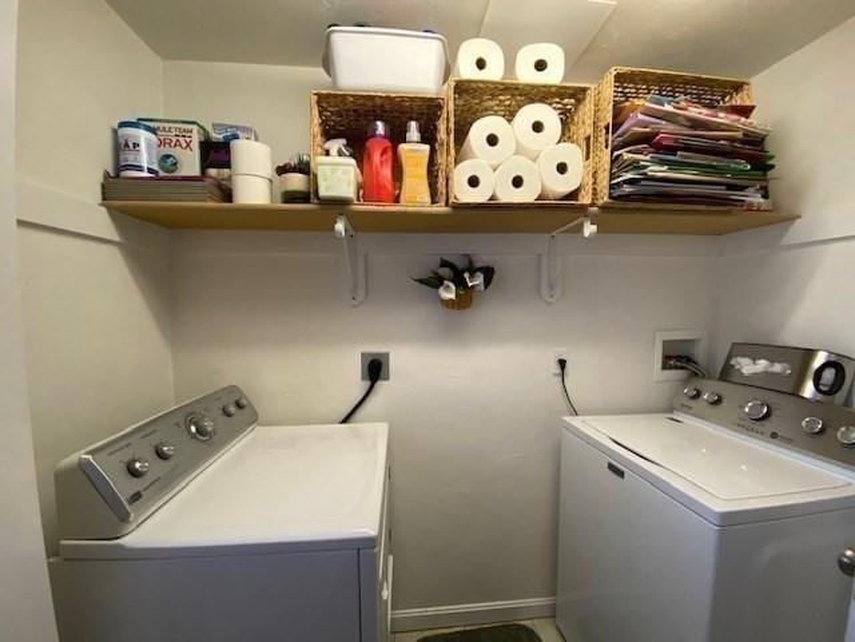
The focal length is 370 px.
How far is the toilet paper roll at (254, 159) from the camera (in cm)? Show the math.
Edge pixels: (230, 161), (272, 161)
Physical size ≈ 12.2 cm
Size in pixels = 272 − 230 = 42 px
Distance = focal length × physical size ÷ size in pixels = 370 × 12.2 ÷ 42 = 107.5 cm
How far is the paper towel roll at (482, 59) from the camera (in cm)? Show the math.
Edge pixels: (455, 59), (505, 59)
Physical size ≈ 14.4 cm
Size in pixels = 505 − 455 = 50 px
Distance = focal length × physical size ÷ size in pixels = 370 × 14.4 ÷ 50 = 106.6 cm
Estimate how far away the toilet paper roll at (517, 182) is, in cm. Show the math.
Edge pixels: (517, 155), (517, 203)
Physical size ≈ 14.0 cm
Size in pixels = 203 − 155 = 48 px
Distance = focal length × physical size ÷ size in pixels = 370 × 14.0 ÷ 48 = 107.9 cm
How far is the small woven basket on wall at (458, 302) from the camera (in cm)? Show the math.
Edge pixels: (442, 306), (473, 290)
Physical size ≈ 12.8 cm
Size in pixels = √((473 − 442)² + (306 − 290)²) = 35 px
Distance = focal length × physical size ÷ size in pixels = 370 × 12.8 ÷ 35 = 135.3 cm
